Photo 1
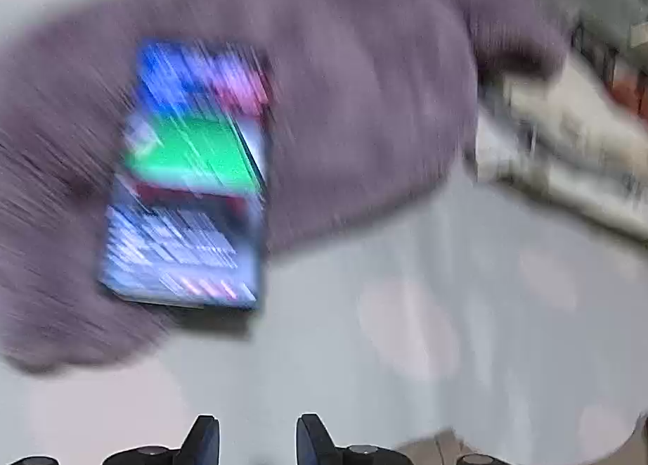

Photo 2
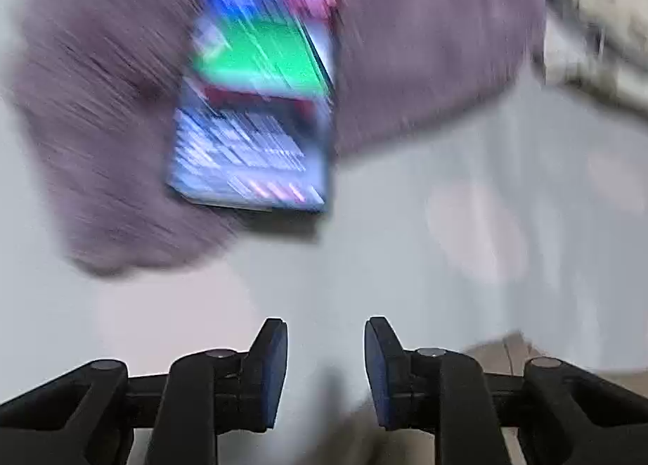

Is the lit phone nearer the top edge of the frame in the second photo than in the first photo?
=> yes
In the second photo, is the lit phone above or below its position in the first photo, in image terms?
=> above
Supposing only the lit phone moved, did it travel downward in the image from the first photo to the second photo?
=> no
